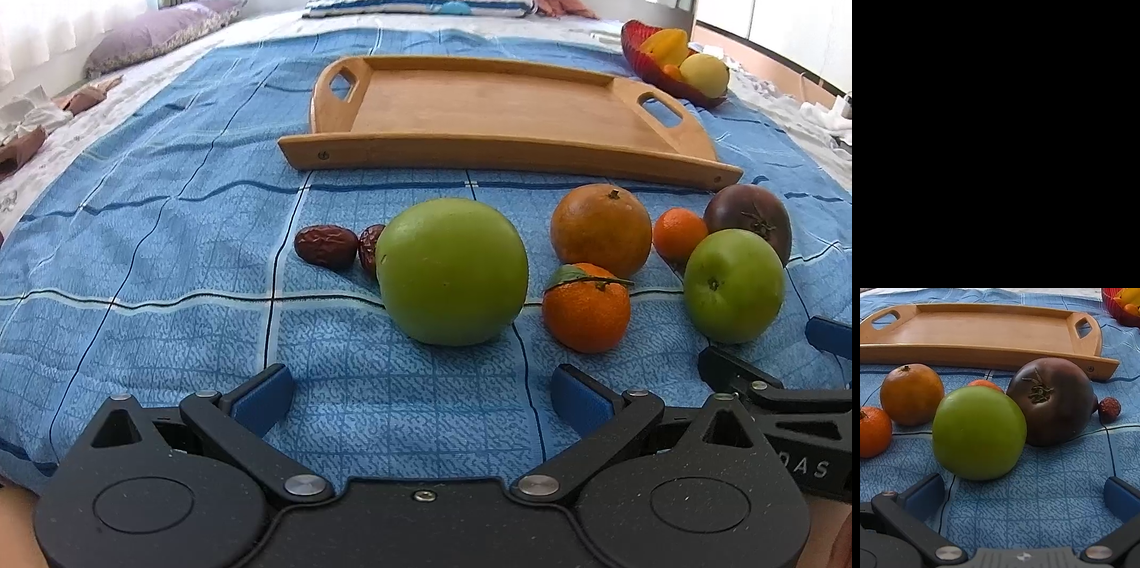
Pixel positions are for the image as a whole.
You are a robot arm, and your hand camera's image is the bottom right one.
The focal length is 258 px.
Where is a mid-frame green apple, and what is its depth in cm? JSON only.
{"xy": [979, 434], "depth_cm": 13.3}
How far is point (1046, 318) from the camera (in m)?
0.448
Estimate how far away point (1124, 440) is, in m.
0.181
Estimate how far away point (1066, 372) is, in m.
0.170
